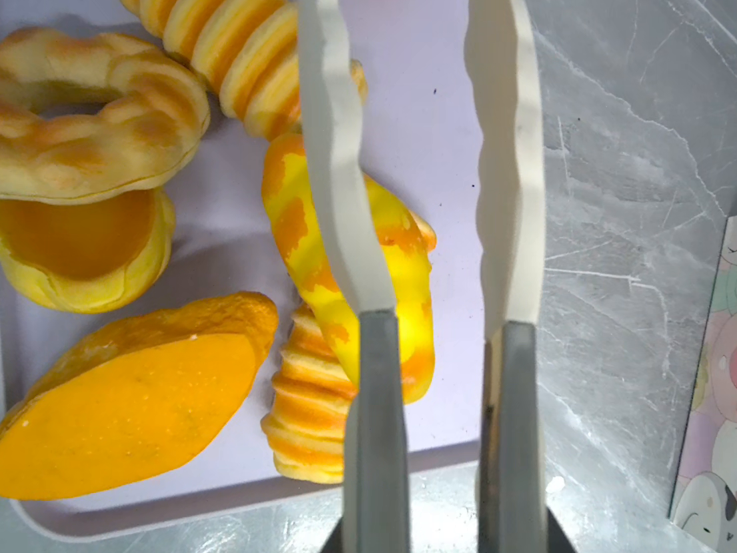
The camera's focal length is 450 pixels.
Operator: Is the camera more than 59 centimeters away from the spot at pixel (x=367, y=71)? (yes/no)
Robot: No
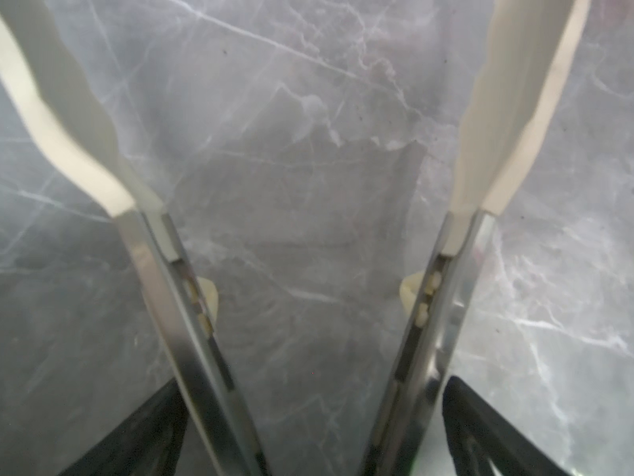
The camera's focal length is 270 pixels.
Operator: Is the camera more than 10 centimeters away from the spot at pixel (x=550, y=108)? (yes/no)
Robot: No
